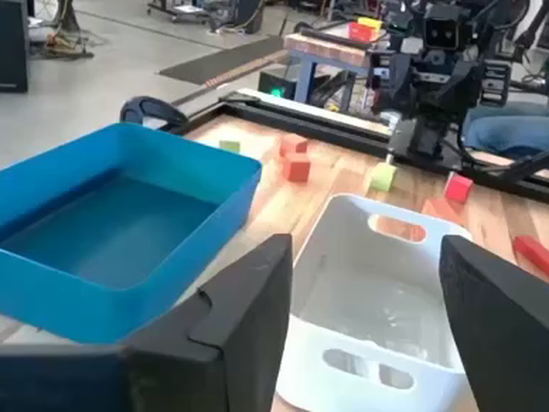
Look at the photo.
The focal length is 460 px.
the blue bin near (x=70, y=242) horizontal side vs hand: left
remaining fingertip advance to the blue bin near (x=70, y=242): 28 centimetres
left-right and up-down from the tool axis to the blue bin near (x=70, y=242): left 25 centimetres, down 14 centimetres
